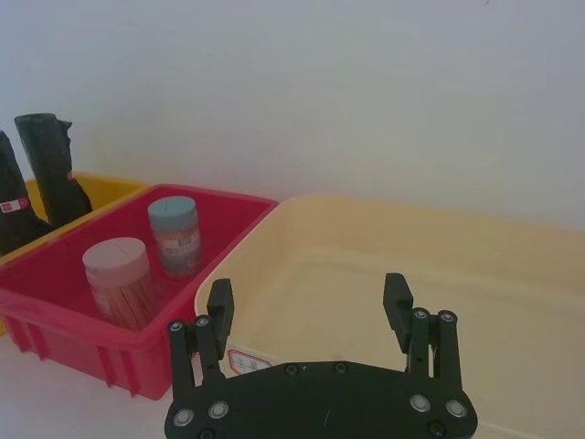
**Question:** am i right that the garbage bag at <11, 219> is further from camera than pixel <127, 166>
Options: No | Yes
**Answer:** No

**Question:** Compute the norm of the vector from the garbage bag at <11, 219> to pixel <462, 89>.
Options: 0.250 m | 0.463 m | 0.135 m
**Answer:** 0.463 m

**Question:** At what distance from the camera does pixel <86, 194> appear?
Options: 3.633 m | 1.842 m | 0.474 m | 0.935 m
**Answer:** 0.474 m

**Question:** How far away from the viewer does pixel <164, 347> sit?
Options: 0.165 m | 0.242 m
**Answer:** 0.242 m

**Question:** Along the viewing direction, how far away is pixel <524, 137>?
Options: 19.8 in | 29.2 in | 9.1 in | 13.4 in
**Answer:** 13.4 in

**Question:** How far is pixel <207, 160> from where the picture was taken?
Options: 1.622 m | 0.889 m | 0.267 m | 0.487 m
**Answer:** 0.487 m

